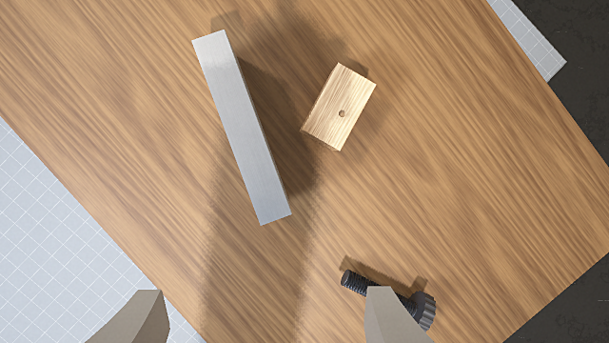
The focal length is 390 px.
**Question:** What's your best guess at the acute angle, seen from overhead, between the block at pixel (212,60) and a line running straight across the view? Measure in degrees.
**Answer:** 70

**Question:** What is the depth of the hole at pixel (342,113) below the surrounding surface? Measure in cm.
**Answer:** 0.4

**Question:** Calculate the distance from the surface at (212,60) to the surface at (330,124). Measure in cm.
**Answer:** 10.3

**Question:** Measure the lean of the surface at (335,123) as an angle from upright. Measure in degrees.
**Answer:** 90

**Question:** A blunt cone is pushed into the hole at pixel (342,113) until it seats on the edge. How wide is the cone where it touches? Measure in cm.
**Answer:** 0.6

